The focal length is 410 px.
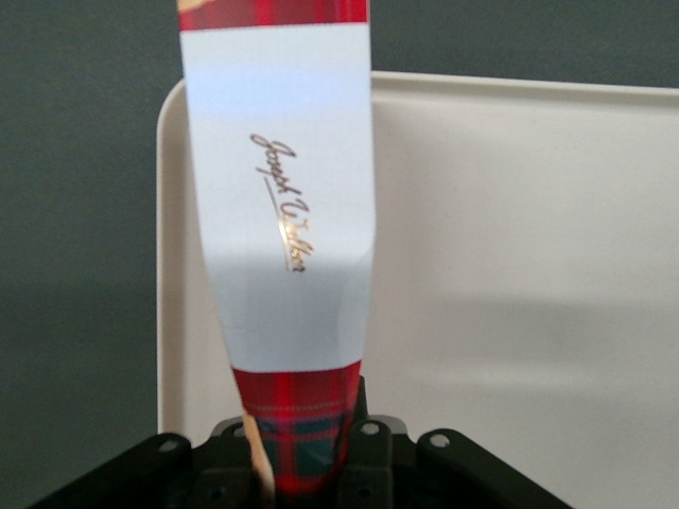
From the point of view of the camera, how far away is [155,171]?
0.22 m

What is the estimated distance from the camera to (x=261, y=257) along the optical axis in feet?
0.27

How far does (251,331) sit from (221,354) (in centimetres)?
16.2

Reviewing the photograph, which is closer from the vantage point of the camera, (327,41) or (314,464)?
(327,41)

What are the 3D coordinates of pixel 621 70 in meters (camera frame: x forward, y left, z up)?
(0.209, -0.142, 0.097)

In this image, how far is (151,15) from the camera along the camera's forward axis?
0.21m

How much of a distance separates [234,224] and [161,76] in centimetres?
17.8

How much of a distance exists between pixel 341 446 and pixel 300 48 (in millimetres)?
85

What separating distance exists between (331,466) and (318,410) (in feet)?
0.05

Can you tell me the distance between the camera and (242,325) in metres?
0.09

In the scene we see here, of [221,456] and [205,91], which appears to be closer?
[205,91]

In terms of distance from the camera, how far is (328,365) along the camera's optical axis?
89 millimetres

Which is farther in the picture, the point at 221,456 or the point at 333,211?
the point at 221,456

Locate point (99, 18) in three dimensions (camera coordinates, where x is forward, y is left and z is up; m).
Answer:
(0.212, 0.126, 0.125)

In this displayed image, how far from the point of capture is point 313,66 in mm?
73

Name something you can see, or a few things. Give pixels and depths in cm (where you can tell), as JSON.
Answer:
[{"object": "pale tray", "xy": [509, 266]}, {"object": "red cookie box", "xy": [281, 212], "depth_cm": 7.9}]

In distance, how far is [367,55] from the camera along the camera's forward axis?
0.07 meters

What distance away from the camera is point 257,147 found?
3.01 inches
